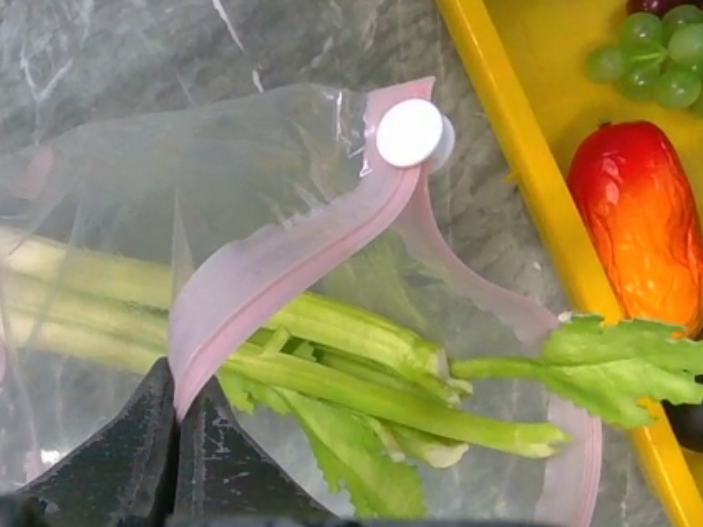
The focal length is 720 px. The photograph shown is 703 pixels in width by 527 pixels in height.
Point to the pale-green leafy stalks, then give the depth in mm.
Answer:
[312, 330], 235 mm

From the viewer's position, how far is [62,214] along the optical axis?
1.174 ft

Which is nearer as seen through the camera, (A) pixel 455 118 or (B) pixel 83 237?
(B) pixel 83 237

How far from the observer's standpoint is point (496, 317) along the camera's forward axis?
232 mm

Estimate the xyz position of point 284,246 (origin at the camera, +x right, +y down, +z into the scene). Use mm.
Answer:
(-13, -3, 137)

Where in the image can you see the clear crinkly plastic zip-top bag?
[63,214]

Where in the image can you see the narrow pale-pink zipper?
(269,269)

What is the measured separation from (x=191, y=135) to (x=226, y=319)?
273 millimetres

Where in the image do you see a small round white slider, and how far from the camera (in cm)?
[408, 133], 16.4 cm

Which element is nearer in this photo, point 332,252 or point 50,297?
point 332,252

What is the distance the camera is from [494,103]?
32.5cm

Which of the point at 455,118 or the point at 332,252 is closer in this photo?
the point at 332,252

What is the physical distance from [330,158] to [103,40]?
13.8cm

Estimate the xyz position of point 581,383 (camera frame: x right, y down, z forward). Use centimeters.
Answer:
(6.5, 3.5, 22.1)

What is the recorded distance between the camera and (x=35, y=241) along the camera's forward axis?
0.35m

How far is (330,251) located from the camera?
141 millimetres

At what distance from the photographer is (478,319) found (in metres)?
0.23

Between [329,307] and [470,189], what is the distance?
0.17m

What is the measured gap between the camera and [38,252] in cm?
35.0

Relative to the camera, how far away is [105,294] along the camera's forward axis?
34.2 cm
